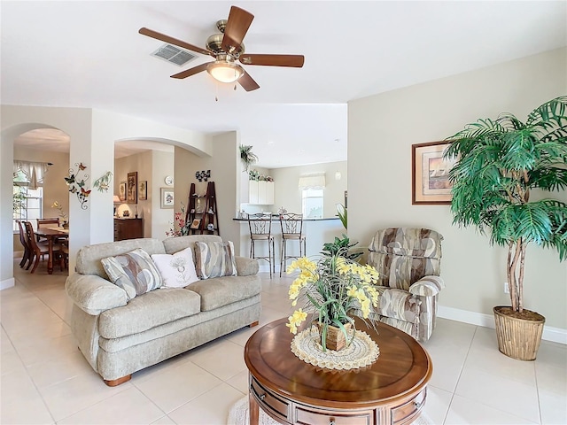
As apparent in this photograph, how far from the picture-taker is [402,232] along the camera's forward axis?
10.6 feet

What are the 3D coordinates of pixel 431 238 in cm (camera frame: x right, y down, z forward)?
(151, 27, 301)

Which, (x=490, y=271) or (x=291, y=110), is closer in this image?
(x=490, y=271)

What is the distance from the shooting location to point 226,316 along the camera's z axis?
2738mm

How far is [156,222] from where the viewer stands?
796 centimetres

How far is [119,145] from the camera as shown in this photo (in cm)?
727

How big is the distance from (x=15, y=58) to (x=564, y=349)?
572cm

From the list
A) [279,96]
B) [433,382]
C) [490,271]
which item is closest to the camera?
[433,382]

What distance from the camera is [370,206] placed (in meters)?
3.90

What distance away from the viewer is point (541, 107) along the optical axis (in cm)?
230

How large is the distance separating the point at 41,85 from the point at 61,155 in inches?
216

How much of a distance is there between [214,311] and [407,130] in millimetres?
2986

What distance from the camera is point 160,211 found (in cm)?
807

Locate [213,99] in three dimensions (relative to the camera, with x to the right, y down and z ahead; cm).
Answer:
(-96, -154, 404)

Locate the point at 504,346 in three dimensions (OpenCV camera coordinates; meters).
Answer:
(1.86, 1.13, 2.48)

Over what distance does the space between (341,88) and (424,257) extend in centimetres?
219

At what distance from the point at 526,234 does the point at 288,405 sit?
2087mm

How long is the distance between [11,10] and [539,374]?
4710 mm

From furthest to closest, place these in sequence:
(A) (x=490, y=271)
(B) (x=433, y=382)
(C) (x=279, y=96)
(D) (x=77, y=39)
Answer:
(C) (x=279, y=96), (A) (x=490, y=271), (D) (x=77, y=39), (B) (x=433, y=382)

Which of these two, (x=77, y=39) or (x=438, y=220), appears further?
(x=438, y=220)

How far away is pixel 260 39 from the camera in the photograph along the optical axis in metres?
2.54

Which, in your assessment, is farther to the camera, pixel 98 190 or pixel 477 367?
pixel 98 190

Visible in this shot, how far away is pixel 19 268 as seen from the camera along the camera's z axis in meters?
5.77
